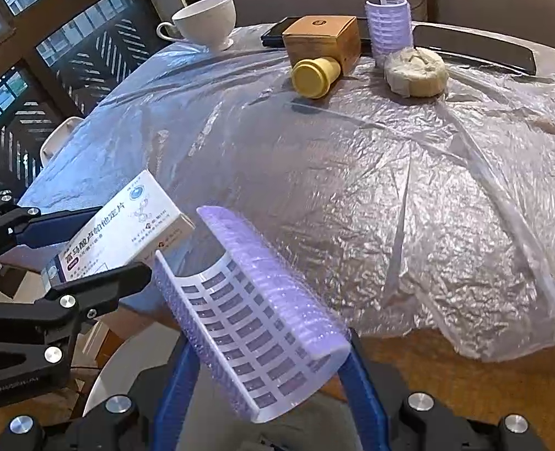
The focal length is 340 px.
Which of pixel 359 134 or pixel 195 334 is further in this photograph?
pixel 359 134

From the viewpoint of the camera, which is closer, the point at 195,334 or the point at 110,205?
the point at 195,334

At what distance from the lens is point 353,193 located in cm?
21.3

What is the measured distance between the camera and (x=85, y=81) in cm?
119.7

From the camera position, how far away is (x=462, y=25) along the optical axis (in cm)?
96.7

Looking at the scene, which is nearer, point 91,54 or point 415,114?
point 415,114

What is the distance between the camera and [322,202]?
0.215m

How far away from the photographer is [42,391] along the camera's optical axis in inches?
3.67

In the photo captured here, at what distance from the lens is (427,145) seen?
8.70 inches

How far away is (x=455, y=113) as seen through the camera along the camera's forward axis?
0.772 feet

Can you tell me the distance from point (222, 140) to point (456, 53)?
25.3 cm

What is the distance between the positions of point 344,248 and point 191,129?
0.200 metres

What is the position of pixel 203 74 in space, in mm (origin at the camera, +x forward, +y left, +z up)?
(383, 90, 188)

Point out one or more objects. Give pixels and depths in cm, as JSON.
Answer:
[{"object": "curved lilac perforated plastic sleeve", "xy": [253, 317], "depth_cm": 10.7}]

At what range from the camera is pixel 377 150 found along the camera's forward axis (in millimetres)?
230

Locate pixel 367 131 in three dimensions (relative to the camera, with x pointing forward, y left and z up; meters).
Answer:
(0.244, -0.068, 0.072)

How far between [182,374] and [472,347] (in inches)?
5.23

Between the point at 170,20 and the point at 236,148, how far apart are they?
148.8cm
